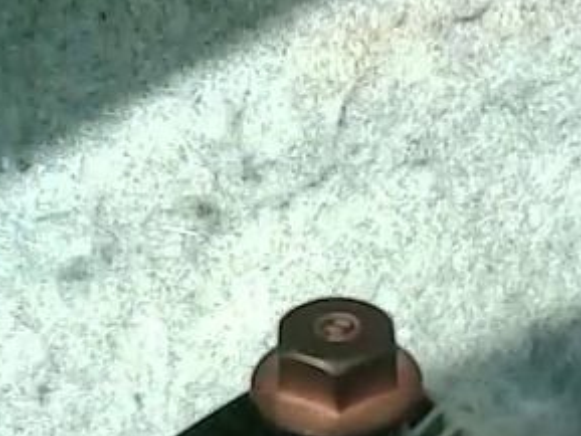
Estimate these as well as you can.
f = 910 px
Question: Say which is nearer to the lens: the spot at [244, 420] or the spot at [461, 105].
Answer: spot at [244, 420]

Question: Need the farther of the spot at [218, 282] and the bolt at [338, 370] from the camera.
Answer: spot at [218, 282]

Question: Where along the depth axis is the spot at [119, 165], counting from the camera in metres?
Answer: 0.211

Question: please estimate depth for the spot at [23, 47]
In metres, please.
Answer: 0.213

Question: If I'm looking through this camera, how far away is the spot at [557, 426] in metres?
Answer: 0.195

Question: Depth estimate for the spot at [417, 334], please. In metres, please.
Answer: 0.200

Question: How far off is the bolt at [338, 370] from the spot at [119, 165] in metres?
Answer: 0.115

